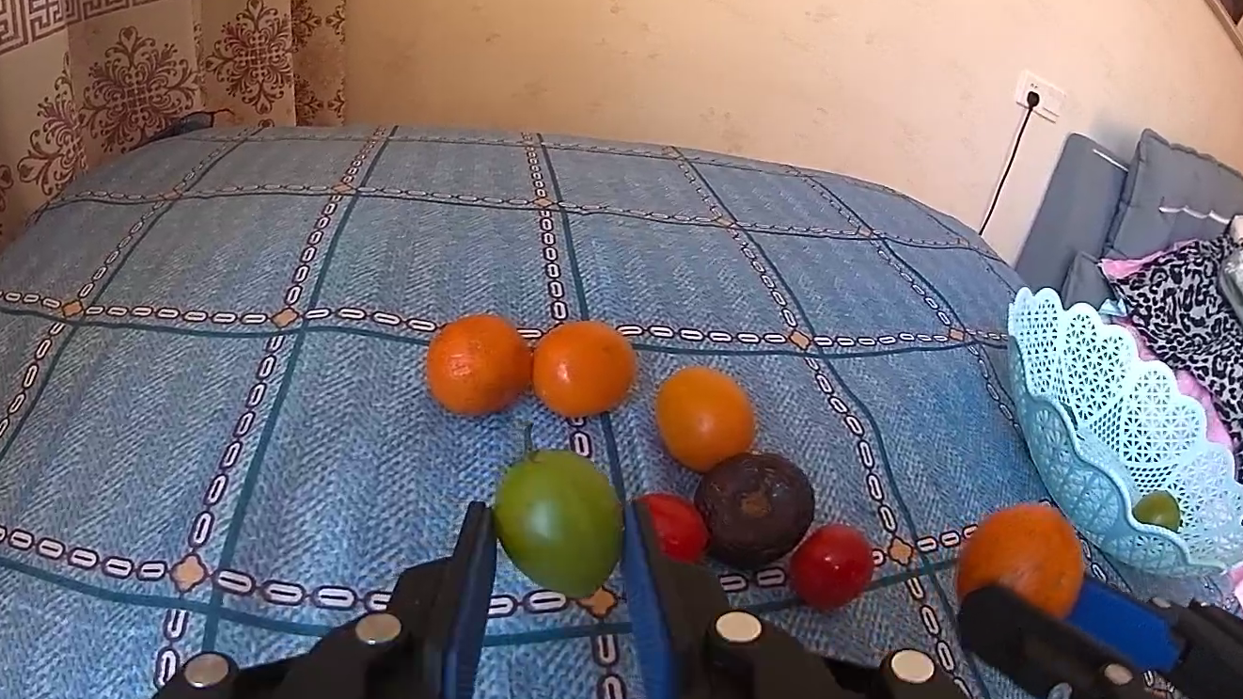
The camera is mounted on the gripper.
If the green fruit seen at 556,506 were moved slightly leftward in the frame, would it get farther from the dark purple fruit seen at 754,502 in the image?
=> Yes.
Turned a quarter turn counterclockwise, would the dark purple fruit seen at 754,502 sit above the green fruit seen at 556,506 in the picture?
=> Yes.
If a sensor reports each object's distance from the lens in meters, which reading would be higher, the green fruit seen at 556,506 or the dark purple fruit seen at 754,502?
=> The dark purple fruit.
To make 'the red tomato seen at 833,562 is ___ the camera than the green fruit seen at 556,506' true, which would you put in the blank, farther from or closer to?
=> Farther from.
